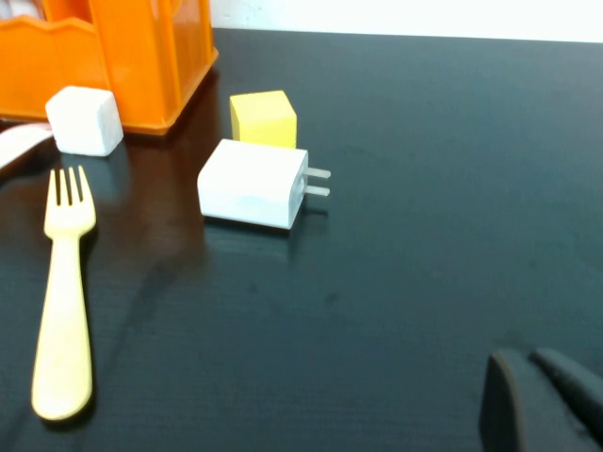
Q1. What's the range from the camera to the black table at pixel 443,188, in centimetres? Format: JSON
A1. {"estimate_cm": 38.1}

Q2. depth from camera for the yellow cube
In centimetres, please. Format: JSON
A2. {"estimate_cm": 37.9}

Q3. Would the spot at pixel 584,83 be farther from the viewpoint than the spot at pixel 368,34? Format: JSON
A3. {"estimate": false}

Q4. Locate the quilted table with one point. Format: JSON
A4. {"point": null}

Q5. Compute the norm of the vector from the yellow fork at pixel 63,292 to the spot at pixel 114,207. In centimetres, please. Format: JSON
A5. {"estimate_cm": 8.4}

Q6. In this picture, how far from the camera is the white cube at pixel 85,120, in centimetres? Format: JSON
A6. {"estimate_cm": 39.6}

